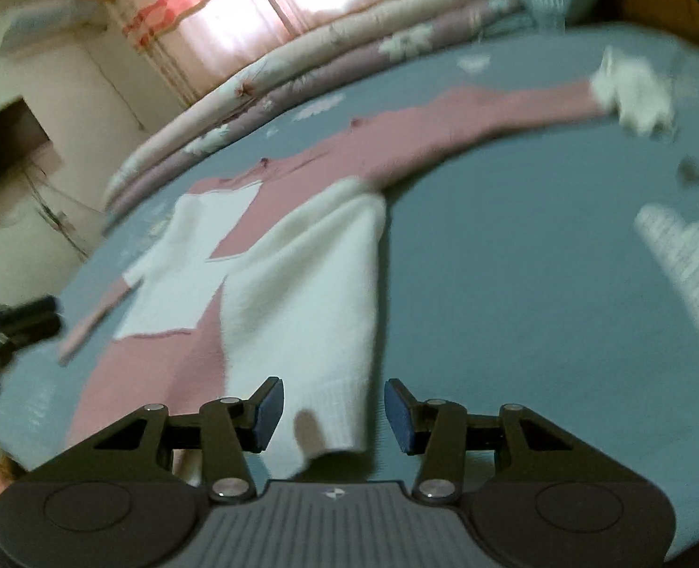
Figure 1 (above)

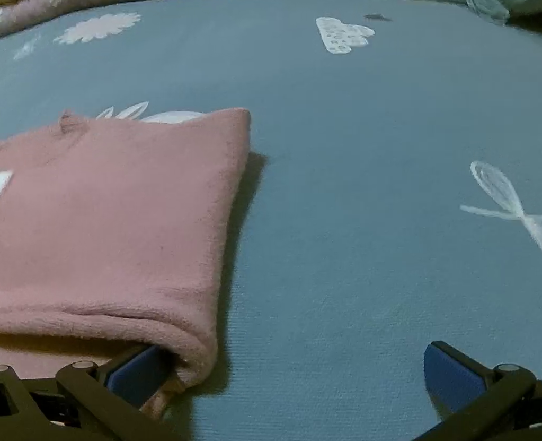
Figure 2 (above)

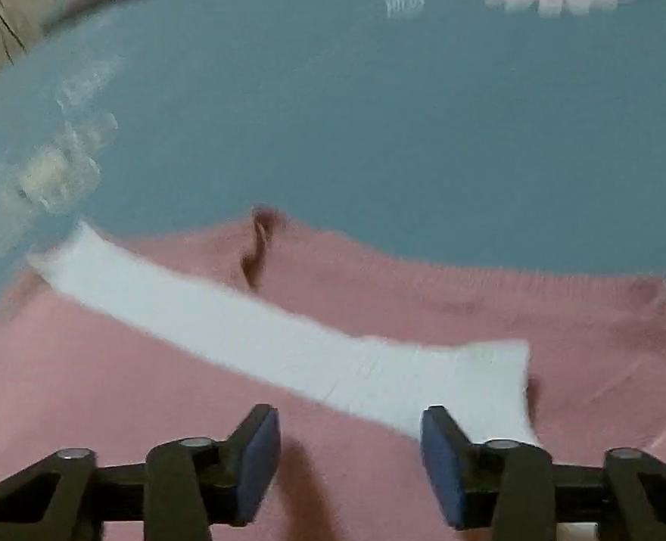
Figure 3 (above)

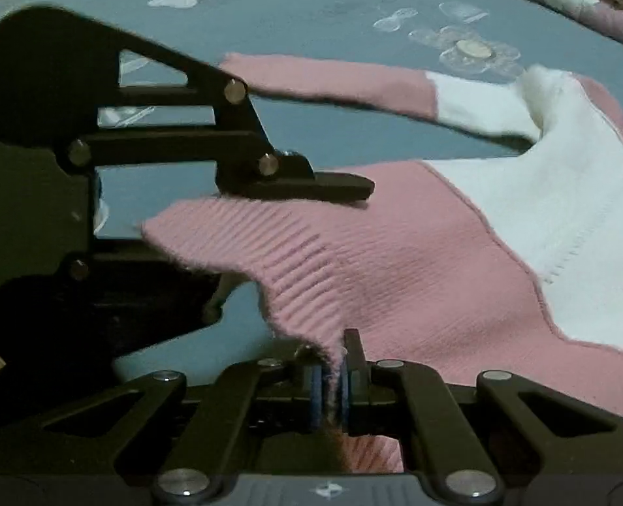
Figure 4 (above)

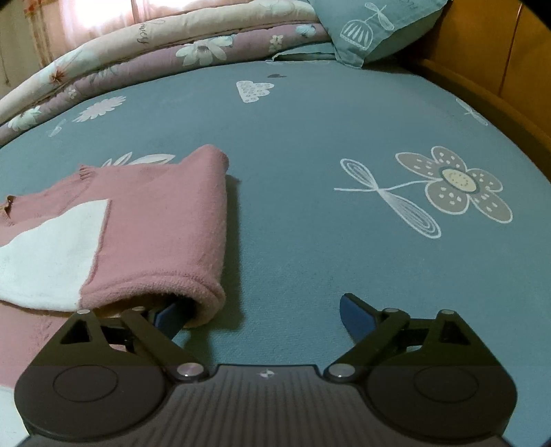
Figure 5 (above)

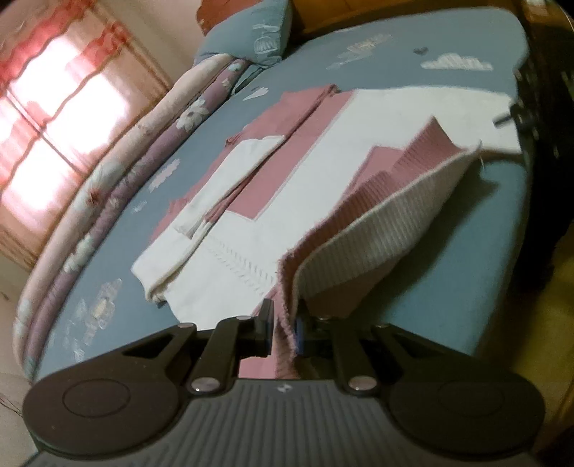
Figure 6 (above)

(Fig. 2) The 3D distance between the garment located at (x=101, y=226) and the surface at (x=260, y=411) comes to 10.7 cm.
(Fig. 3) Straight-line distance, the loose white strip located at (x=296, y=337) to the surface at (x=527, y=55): 24.7 cm.
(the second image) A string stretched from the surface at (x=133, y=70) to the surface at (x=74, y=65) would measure 11.7 cm.
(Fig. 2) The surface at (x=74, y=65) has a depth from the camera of 42.8 cm.
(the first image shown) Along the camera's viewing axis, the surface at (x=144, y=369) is 29.3 cm out.
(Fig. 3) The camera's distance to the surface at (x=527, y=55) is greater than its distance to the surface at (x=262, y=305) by 9.4 cm.
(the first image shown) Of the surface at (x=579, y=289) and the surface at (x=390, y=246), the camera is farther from the surface at (x=390, y=246).
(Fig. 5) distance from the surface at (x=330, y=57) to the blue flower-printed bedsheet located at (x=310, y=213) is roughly 65.6 cm
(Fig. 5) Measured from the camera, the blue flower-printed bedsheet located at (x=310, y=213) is 19.2 cm away.
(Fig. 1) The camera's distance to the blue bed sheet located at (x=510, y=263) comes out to 19.5 cm.
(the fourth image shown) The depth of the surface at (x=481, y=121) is 43.0 cm.
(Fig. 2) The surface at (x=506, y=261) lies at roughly 18.3 cm from the camera.
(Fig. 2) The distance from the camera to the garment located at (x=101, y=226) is 17.1 cm.
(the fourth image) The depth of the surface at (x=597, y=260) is 31.2 cm.
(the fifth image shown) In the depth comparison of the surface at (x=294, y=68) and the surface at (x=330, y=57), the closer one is the surface at (x=294, y=68).
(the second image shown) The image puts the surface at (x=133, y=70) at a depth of 38.3 cm.
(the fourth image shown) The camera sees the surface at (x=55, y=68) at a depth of 10.4 cm.
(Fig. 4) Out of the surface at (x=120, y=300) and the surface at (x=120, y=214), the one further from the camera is the surface at (x=120, y=214).
